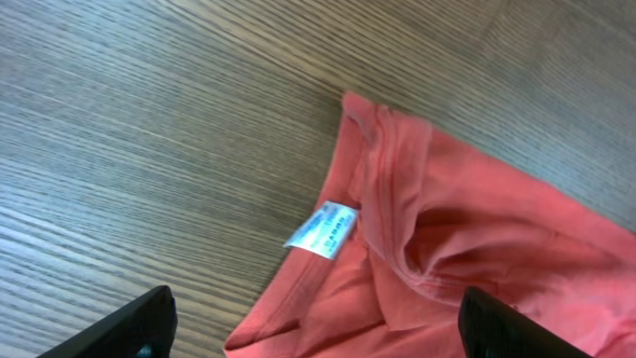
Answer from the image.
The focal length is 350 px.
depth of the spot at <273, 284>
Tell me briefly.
It's about 8.2 inches away.
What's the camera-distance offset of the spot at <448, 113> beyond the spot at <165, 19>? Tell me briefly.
The gap is 1.5 inches.
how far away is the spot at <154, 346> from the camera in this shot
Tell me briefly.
It's roughly 3.3 inches from the lens.
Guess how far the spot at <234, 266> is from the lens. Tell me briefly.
Around 8.0 inches.
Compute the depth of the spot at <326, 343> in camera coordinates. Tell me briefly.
I'd say 8.5 inches.
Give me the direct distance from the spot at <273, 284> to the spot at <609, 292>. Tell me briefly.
It comes to 8.9 inches.
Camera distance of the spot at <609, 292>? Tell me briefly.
Around 9.1 inches.
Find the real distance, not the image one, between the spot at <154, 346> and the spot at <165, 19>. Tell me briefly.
They're about 5.6 inches apart.
